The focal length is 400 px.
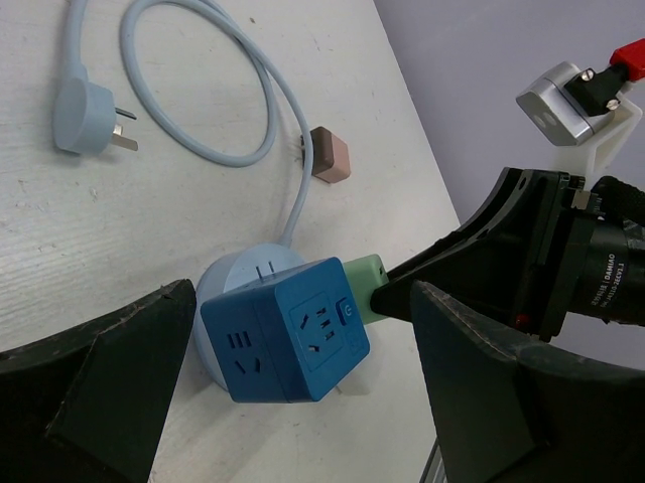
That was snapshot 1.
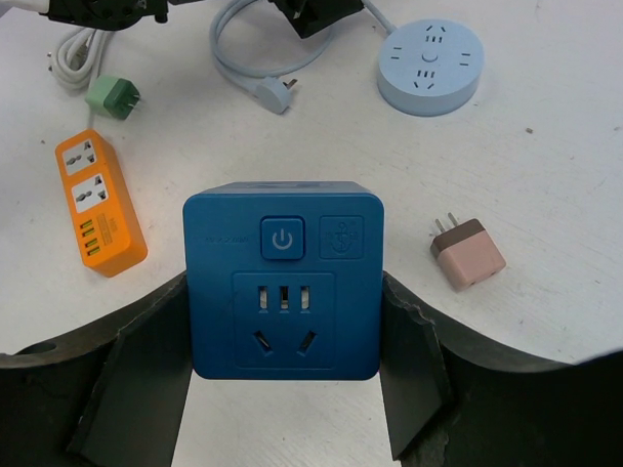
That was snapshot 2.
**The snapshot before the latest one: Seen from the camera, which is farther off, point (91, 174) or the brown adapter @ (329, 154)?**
the brown adapter @ (329, 154)

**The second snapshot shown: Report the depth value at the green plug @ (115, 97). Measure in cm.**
44.2 cm

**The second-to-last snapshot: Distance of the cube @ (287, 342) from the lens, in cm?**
18.1 cm

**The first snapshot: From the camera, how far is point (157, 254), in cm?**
23.5 cm

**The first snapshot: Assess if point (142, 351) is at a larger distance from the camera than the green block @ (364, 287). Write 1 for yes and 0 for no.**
0

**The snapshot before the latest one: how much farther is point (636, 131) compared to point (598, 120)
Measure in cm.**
39.6 cm

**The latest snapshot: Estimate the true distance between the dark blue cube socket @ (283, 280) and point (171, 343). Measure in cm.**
3.6 cm

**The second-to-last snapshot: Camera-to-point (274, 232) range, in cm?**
32.2 cm

